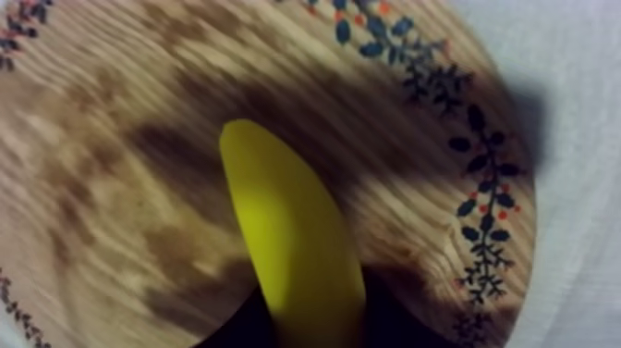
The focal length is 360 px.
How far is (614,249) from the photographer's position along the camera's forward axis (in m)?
0.123

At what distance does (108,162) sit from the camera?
134 millimetres

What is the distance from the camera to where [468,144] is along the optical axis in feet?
0.369

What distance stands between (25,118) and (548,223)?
24.2 centimetres

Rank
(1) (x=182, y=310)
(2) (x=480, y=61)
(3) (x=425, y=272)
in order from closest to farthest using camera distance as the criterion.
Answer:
(2) (x=480, y=61), (3) (x=425, y=272), (1) (x=182, y=310)

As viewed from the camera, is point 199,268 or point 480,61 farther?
point 199,268

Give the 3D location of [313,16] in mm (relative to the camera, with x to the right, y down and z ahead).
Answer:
(1, -51, 105)

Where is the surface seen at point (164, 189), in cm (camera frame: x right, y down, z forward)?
(-5.9, 0.5, 13.5)

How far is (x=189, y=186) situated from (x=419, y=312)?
0.345 feet

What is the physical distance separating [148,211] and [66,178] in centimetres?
4.9

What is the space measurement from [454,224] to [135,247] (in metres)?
0.136

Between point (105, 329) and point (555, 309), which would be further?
point (105, 329)

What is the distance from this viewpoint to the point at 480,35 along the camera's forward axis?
0.346 ft

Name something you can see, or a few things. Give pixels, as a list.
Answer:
- banana (291, 251)

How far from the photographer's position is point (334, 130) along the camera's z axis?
4.72 inches

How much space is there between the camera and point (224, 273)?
146 millimetres

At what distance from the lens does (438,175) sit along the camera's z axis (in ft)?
0.386

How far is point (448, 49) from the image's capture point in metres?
0.104
